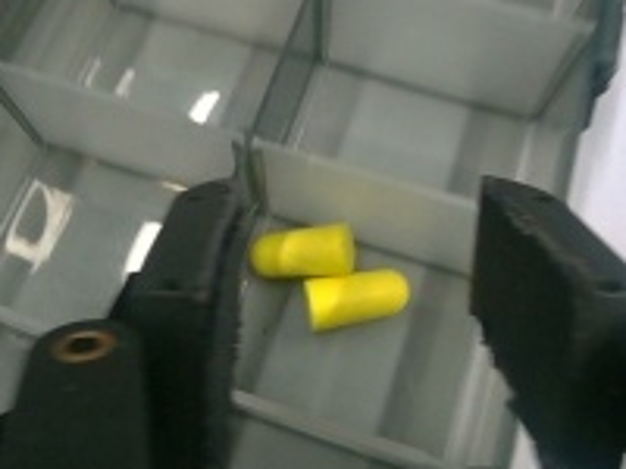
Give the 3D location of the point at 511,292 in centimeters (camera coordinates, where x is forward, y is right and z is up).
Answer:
(9.1, 2.6, -0.8)

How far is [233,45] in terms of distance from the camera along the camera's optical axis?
0.637ft

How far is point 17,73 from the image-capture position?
143mm

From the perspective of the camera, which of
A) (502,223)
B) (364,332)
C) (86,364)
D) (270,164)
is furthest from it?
(364,332)

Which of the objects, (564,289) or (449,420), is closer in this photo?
(564,289)

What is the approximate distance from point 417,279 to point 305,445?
0.158ft

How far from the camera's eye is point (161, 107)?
188 mm

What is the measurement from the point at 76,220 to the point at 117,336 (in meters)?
0.116

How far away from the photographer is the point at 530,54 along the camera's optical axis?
0.160 m

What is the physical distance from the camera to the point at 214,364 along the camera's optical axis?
7.5 cm

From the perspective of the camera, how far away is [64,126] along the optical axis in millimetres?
164

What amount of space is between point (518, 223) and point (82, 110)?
0.344 ft

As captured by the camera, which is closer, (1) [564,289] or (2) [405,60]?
(1) [564,289]

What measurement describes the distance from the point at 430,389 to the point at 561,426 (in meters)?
0.088

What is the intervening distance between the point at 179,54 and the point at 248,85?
0.89 inches

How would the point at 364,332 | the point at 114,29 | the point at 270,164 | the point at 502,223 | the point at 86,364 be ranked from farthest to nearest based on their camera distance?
the point at 114,29
the point at 364,332
the point at 270,164
the point at 502,223
the point at 86,364

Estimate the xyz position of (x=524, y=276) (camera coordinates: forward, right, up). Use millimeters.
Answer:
(87, 27, -5)

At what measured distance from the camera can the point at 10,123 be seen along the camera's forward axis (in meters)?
0.180

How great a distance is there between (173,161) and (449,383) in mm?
85

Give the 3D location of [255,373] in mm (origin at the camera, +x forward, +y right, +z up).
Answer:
(165, -14, -33)

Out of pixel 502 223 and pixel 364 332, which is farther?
pixel 364 332

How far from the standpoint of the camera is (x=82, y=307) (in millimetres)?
169

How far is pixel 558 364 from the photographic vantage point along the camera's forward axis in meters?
0.078
